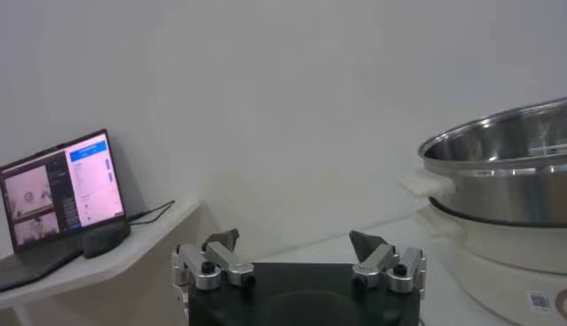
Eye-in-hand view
Q: what is distance of the spot at pixel <86, 200> to the camera
Answer in meters. Number only.
A: 0.753
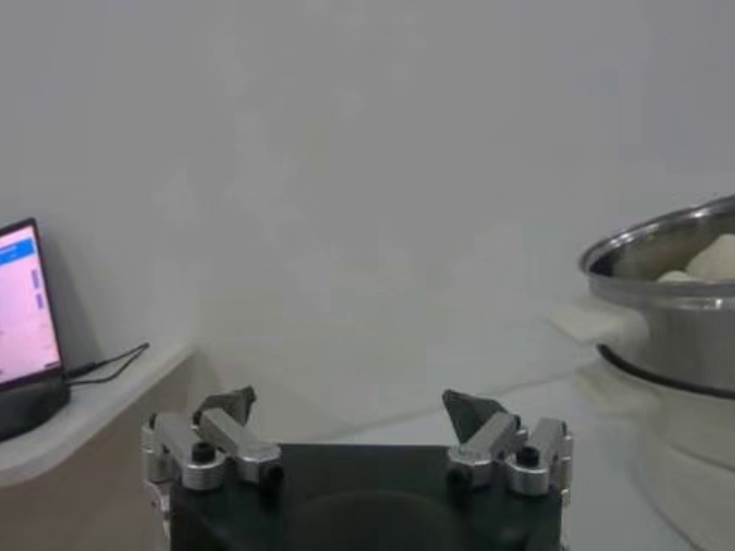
Q: what is distance of the spot at pixel <472, 141> to the camera
Answer in meters. Number only.
A: 0.675
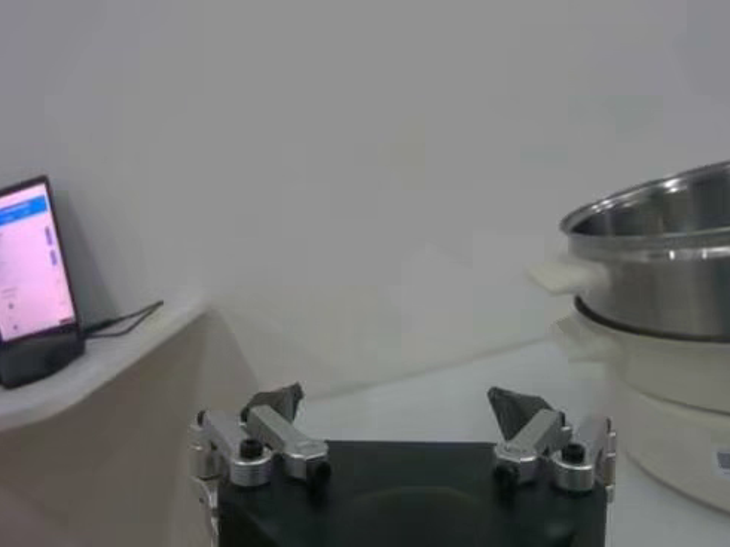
Q: what is distance of the spot at pixel <312, 156> to the camera
Answer in meters. Number only.
A: 0.720
